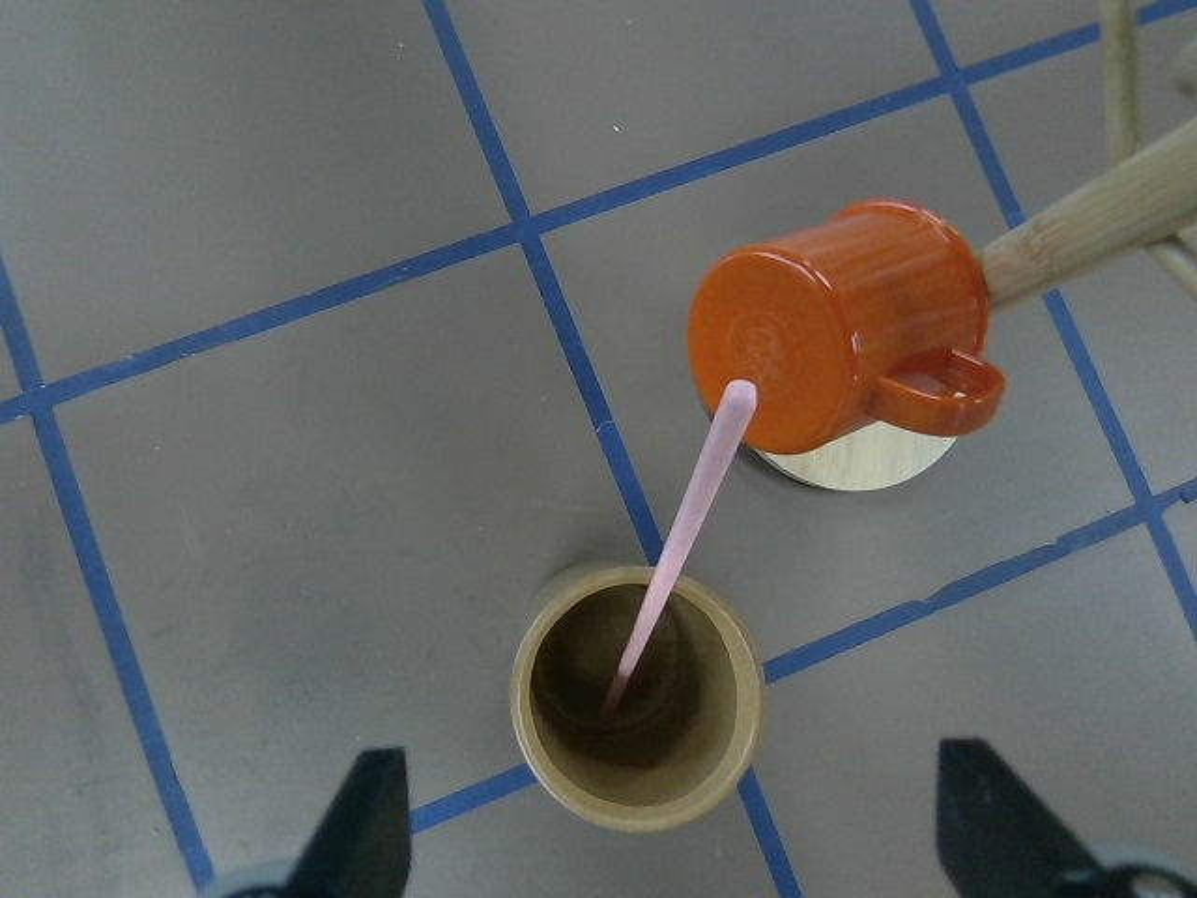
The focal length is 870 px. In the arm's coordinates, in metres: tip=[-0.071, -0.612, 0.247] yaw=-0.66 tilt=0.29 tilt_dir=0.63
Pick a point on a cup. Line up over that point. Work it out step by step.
Cup: at (649, 767)
Where the gripper would land: (591, 665)
Error right in the picture ≈ 0.017 m
Error up in the picture ≈ -0.033 m
Picture right, in the arm's axes = (cos(yaw), sin(yaw)) = (cos(-0.66), sin(-0.66)) = (0.790, -0.613)
Picture up, in the arm's axes = (-sin(yaw), cos(yaw)) = (0.613, 0.790)
Move = error right · picture right + error up · picture up = 0.017 · (0.790, -0.613) + (-0.033) · (0.613, 0.790) = (-0.007, -0.036) m
Target = tip + move = (-0.071, -0.612) + (-0.007, -0.036) = (-0.078, -0.648) m
Length of the move = √((-0.007)² + (-0.036)²) = 0.037 m
Lined up already (within 0.02 m)? 0.037 ≥ 0.02, so no
